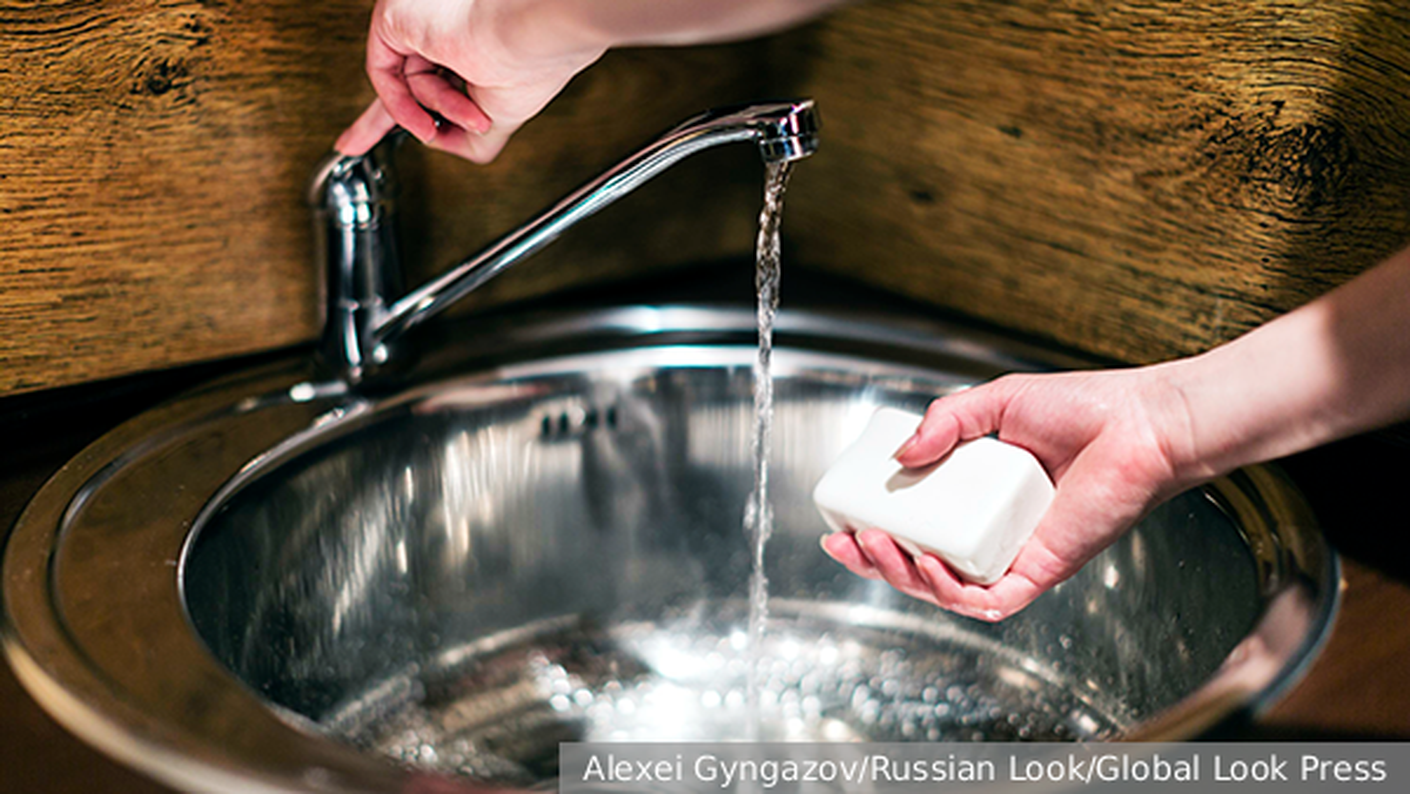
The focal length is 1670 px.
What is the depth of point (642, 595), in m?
0.740
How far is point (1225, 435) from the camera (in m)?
0.550
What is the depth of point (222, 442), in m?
0.654
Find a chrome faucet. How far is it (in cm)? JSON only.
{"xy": [377, 245], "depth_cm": 67.9}
